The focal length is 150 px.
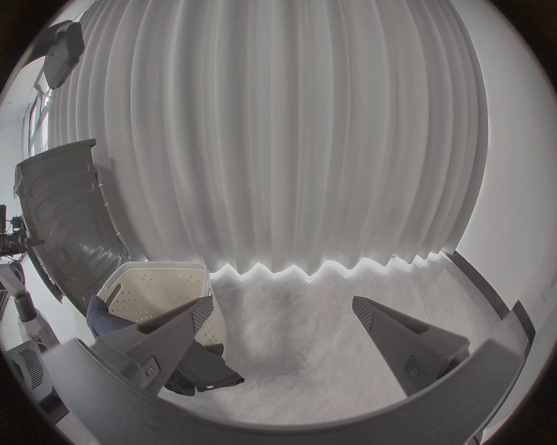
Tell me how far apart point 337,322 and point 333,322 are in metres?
0.020

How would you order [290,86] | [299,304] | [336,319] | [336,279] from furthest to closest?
1. [336,279]
2. [299,304]
3. [336,319]
4. [290,86]

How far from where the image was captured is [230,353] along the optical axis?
1.493 feet

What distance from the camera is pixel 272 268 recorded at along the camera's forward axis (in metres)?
0.807

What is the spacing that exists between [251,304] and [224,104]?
85.1 centimetres

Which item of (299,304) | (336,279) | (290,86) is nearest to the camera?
(290,86)

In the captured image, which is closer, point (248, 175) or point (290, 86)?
point (290, 86)

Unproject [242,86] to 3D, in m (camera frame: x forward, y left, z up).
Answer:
(0.431, 0.133, 0.500)

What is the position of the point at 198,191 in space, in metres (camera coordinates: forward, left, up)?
(0.602, 0.348, 0.134)

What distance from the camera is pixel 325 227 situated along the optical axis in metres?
0.668

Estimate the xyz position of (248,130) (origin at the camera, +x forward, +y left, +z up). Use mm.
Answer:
(538, 120, 363)

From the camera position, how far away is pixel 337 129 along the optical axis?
0.477 m

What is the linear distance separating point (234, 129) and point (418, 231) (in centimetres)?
109.7

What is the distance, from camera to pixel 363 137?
536mm

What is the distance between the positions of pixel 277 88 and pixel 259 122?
0.147 metres

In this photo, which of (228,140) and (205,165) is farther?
(205,165)

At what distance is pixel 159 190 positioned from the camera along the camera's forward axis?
0.613 meters

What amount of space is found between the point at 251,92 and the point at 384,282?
3.746 feet

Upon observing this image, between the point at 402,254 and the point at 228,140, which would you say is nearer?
the point at 228,140

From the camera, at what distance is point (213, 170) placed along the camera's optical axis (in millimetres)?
607

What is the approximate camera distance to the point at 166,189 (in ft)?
2.080

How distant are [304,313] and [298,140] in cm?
73.8

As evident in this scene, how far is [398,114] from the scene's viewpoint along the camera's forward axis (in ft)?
1.565
